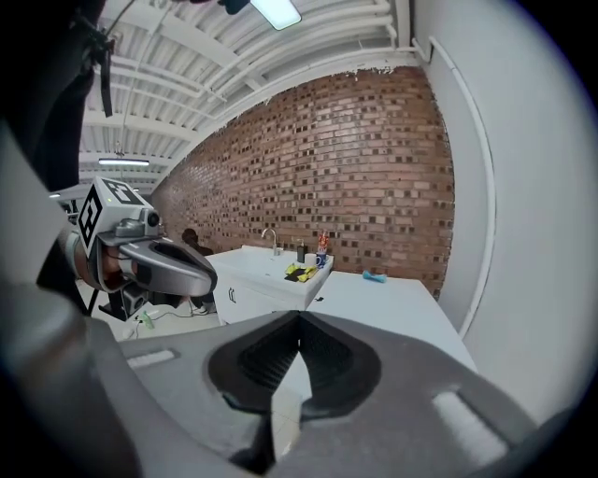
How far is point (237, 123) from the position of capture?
139.0 cm

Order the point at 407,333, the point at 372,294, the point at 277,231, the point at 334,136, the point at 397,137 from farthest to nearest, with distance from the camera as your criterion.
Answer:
the point at 277,231 > the point at 334,136 > the point at 397,137 > the point at 372,294 > the point at 407,333

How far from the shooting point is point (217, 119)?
4.787 feet

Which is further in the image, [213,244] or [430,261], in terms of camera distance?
[213,244]

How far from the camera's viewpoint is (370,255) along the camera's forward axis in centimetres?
95.4

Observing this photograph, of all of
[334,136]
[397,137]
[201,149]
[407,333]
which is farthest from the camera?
[201,149]

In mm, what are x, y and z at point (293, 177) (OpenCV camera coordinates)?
(-54, -524, 1153)

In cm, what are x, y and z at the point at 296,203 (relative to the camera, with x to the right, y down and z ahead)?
(-3.0, -30.4, 117.1)

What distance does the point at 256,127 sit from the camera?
49.76 inches

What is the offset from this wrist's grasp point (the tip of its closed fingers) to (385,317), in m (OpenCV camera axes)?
(0.340, 0.256, 0.355)

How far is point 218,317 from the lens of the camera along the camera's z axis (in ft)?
4.503

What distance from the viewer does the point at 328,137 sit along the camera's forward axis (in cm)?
96.3

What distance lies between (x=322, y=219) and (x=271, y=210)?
1.678ft

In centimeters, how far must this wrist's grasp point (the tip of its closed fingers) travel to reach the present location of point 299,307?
69.2

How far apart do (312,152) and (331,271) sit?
973 mm

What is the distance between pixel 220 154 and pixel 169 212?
272.5 cm

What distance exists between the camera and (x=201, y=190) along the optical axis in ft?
6.269

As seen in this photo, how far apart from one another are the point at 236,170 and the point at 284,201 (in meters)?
0.792

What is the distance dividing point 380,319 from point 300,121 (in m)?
1.503

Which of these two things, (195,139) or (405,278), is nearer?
(405,278)

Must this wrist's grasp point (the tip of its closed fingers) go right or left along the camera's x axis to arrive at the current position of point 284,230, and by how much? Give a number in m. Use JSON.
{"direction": "left", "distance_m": 0.134}

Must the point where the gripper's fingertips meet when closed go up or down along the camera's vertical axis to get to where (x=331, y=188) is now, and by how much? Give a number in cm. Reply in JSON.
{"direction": "up", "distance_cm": 43.8}

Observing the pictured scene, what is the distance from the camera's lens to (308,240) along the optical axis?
116.6cm

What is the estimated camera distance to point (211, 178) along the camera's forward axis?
1734 millimetres

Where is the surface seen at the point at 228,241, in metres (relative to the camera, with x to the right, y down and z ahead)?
(-0.910, 0.030, 1.683)

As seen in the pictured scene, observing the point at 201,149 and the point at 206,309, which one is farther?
the point at 201,149

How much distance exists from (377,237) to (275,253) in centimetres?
84.9
